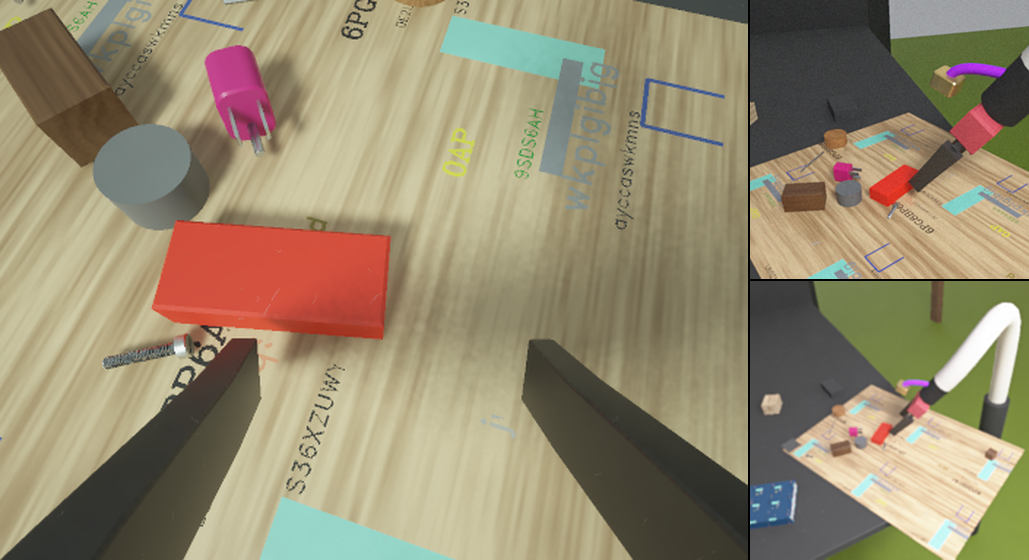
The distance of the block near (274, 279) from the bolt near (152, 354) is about 5.6 cm.
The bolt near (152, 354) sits 16.2 cm from the camera.
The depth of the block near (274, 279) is 15.6 cm.
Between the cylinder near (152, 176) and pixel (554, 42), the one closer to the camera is the cylinder near (152, 176).
